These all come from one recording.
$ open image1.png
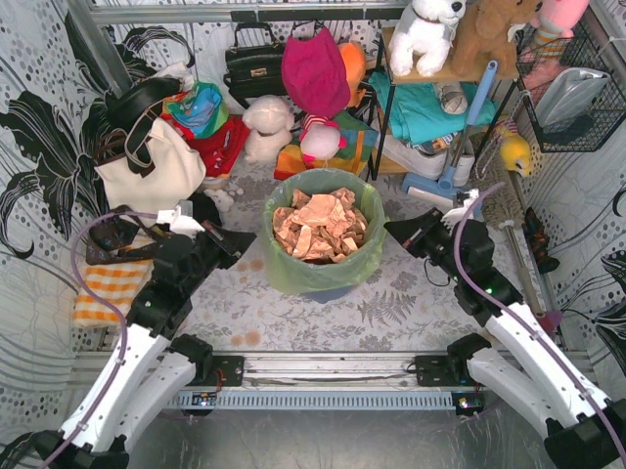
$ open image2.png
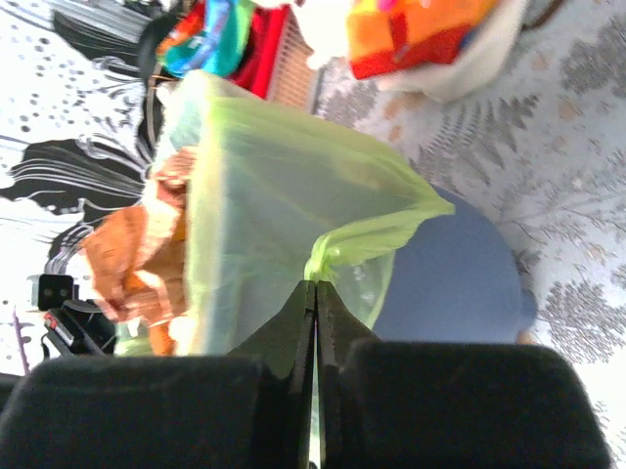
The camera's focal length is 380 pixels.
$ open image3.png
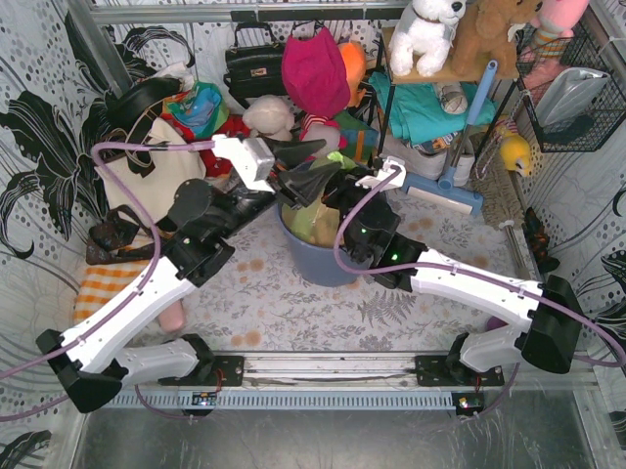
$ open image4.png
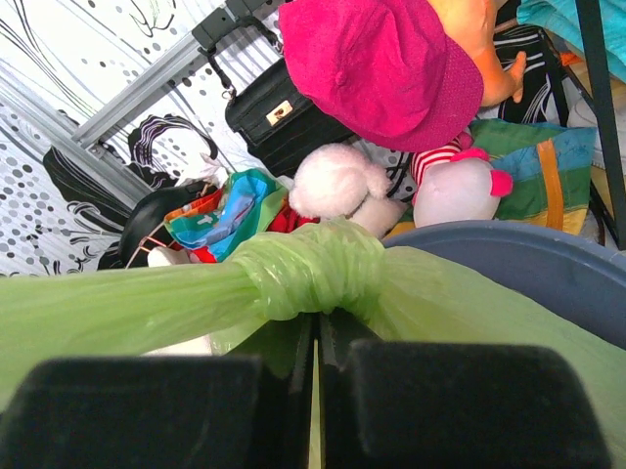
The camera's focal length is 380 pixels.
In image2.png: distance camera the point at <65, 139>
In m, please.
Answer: ~0.751 meters
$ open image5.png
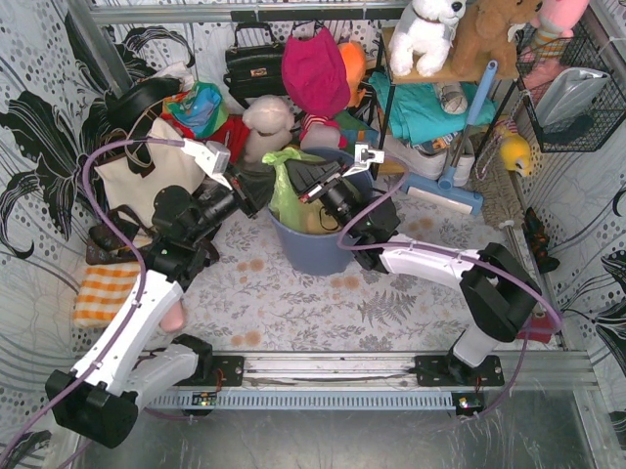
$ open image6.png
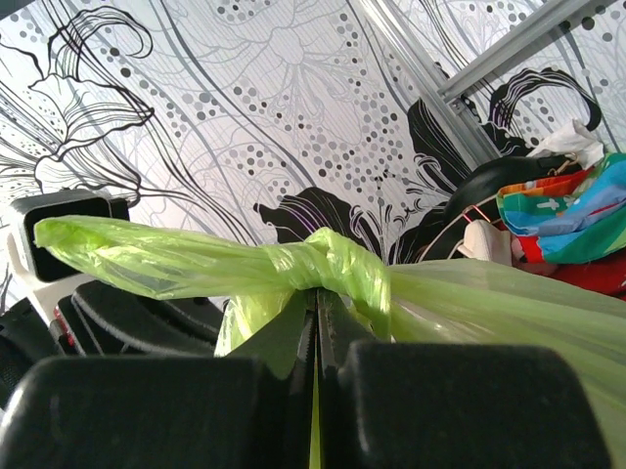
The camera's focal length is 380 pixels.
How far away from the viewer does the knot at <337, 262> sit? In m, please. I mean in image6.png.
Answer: ~0.128 meters
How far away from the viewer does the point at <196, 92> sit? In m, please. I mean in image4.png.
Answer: ~0.618 meters
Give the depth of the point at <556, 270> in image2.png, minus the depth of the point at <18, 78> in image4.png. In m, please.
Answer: -0.347 meters
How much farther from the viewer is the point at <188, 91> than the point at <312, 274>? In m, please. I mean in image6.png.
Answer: ~0.516 meters
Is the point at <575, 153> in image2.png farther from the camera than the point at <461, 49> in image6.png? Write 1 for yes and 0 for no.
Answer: 0
